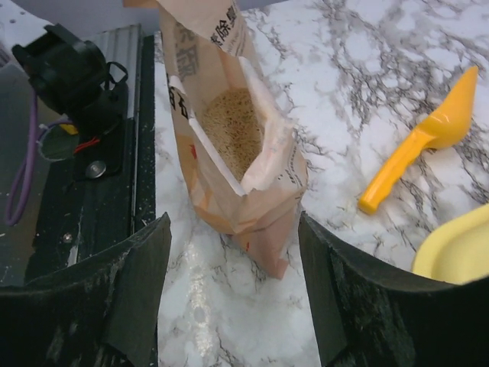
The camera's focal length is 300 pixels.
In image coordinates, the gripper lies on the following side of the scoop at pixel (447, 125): left.
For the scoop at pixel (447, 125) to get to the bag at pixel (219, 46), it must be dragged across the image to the left.
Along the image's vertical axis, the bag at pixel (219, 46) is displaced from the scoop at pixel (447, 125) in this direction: up.
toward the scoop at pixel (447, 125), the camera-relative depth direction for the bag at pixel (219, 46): farther
